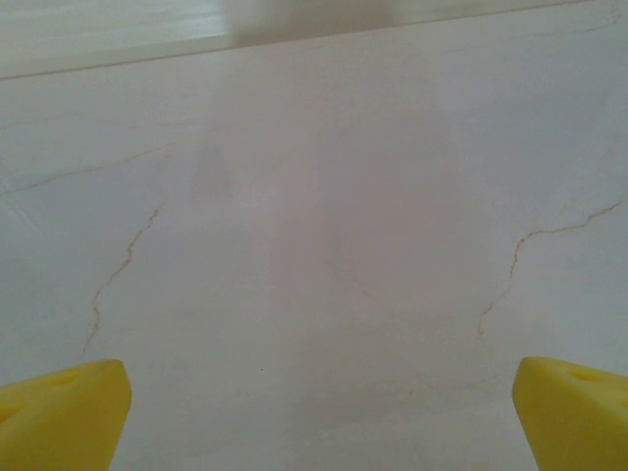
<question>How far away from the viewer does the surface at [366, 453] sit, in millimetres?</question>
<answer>It's about 143 mm away.</answer>
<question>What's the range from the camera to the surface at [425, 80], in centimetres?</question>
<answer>Approximately 31.8 cm.</answer>
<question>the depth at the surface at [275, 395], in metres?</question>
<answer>The surface at [275, 395] sits about 0.159 m away.</answer>
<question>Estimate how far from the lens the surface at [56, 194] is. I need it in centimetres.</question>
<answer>It's 25.4 cm away.</answer>
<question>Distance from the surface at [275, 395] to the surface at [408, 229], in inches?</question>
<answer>That's roughly 4.4 in.</answer>
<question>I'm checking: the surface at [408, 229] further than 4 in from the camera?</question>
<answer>Yes</answer>
